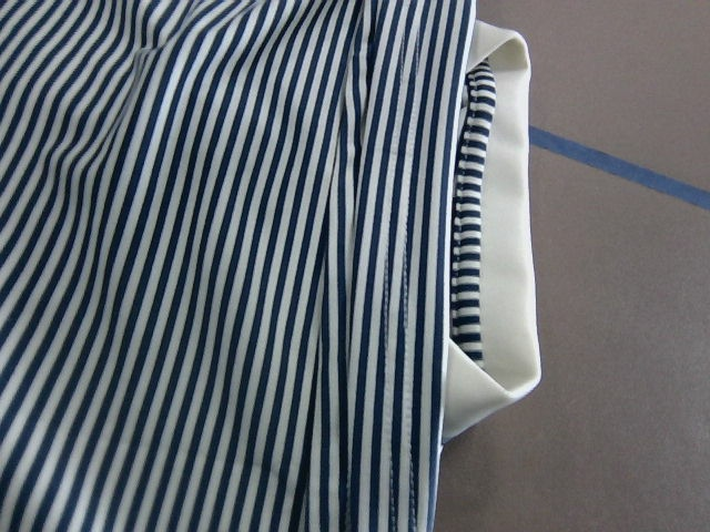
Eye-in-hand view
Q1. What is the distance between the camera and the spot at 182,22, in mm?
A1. about 210 mm

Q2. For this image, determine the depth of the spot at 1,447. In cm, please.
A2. about 15.3 cm

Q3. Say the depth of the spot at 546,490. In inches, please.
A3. about 7.5 in

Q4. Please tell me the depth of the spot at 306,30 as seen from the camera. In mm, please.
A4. about 216 mm

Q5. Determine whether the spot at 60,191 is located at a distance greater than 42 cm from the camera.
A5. no

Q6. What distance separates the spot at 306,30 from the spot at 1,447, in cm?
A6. about 18.7 cm

